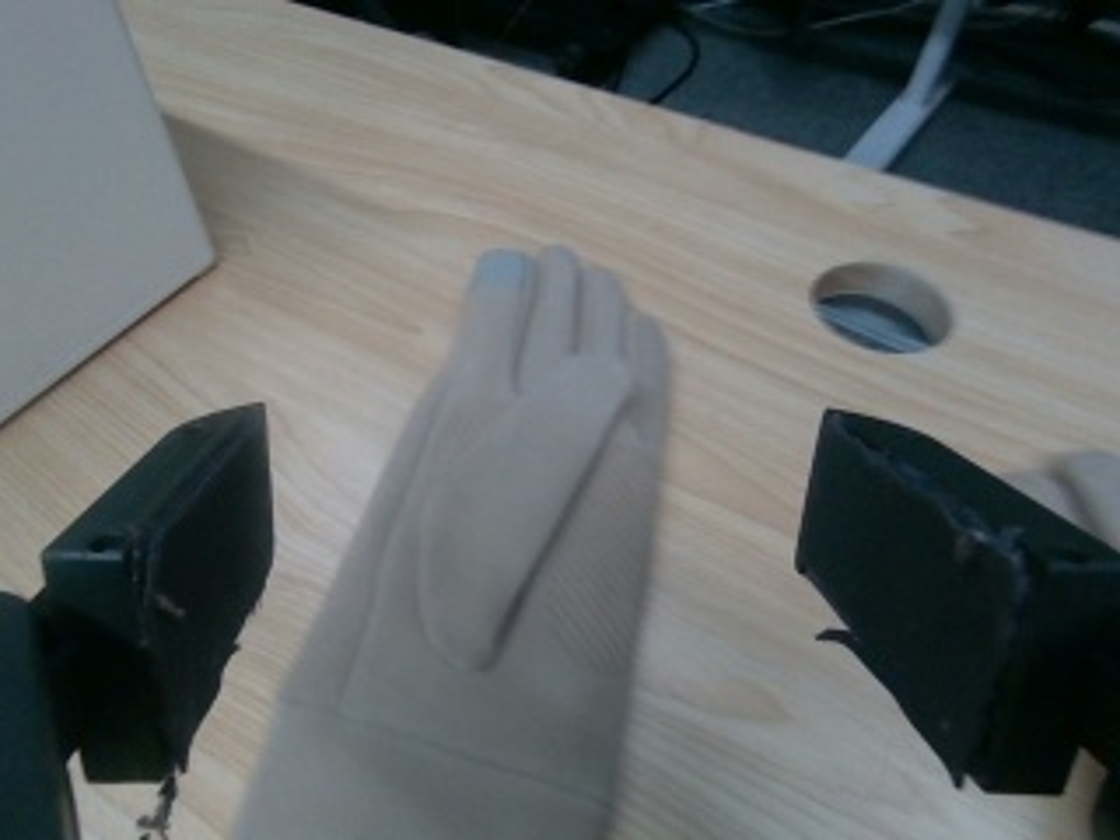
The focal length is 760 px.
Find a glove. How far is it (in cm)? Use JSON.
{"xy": [449, 722], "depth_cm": 19.1}
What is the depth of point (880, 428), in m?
0.087
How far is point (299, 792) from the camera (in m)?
0.188
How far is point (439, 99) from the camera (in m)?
0.397
